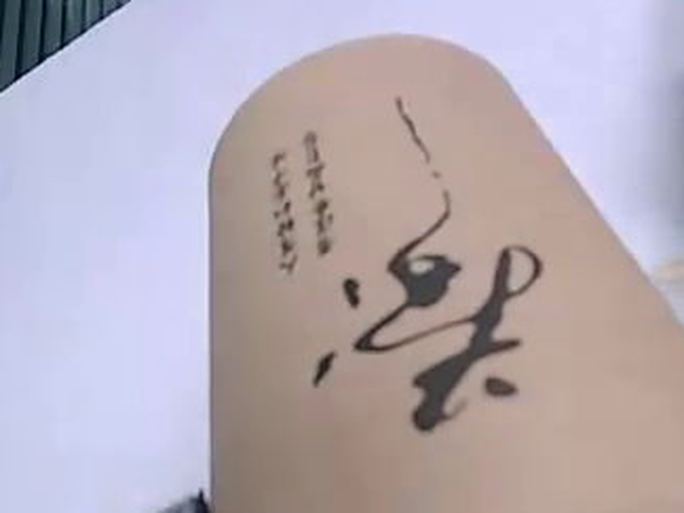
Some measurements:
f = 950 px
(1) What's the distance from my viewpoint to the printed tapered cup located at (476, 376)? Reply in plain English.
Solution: The printed tapered cup located at (476, 376) has a depth from the camera of 10.2 cm.
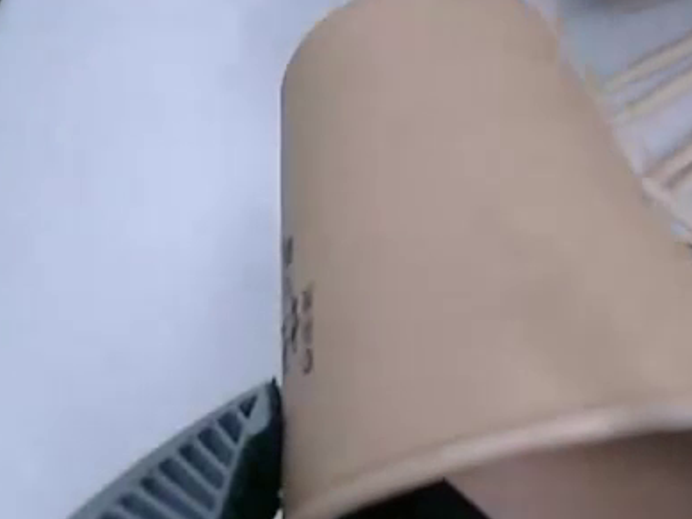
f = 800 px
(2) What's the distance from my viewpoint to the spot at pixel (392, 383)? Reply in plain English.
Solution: The spot at pixel (392, 383) has a depth from the camera of 10.1 cm.
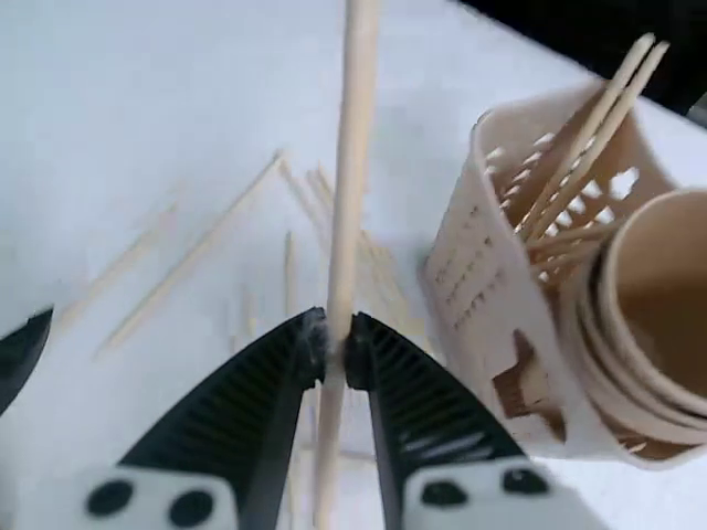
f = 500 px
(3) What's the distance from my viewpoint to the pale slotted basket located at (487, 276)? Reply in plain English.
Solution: The pale slotted basket located at (487, 276) has a depth from the camera of 23.3 cm.
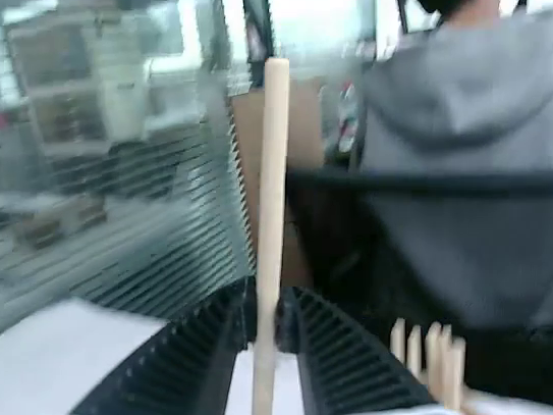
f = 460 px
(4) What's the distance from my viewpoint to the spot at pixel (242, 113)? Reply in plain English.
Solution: The spot at pixel (242, 113) has a depth from the camera of 110.0 cm.
